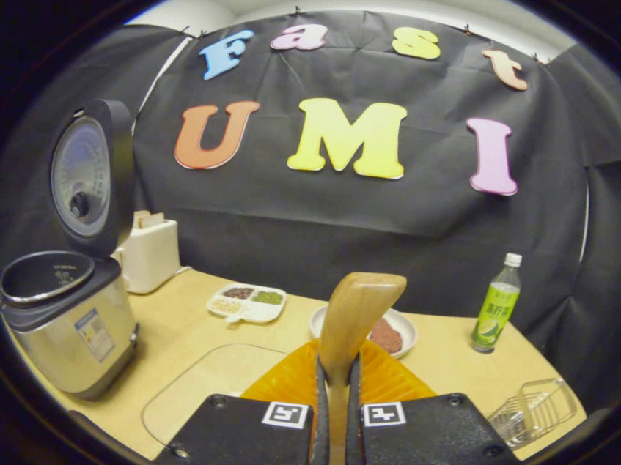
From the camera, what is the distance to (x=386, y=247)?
0.660 metres

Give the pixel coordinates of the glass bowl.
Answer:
[210,389]

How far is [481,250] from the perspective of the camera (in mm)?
573

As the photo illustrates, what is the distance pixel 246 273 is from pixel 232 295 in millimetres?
223

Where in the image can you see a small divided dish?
[248,302]

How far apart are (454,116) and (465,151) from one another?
156mm

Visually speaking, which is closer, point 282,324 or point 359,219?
point 282,324

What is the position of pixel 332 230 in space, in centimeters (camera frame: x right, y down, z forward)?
(6.4, -0.8, 68.4)

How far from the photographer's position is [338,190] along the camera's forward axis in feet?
2.239

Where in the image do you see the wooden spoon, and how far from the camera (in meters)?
[358,319], 0.096 meters

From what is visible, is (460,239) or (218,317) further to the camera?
(460,239)

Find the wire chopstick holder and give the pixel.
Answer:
(532,411)

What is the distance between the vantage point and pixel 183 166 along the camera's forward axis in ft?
2.381

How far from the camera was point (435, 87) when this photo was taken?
595 mm

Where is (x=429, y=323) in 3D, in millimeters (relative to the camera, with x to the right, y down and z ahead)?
(270, 235, 449)

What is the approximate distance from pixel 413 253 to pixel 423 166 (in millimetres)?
304

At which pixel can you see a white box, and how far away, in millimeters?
[149, 251], 450 millimeters

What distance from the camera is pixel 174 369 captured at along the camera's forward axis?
0.241 meters

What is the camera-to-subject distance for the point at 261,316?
42.9 cm

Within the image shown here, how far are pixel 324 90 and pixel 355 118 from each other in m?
0.173

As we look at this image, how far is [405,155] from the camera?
641 millimetres

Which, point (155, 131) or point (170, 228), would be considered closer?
point (170, 228)

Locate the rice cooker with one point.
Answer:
(67, 323)
